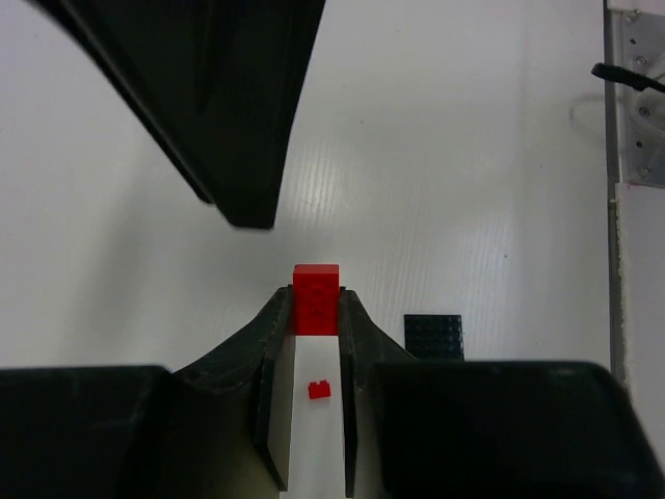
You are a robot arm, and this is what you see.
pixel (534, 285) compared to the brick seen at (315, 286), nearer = brick seen at (315, 286)
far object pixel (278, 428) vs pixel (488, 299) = pixel (488, 299)
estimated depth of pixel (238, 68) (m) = 0.095
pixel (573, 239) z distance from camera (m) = 0.360
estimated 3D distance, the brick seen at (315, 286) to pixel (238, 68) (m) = 0.072
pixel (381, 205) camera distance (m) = 0.356
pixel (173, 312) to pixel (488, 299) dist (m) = 0.257
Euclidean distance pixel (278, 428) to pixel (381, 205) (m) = 0.283
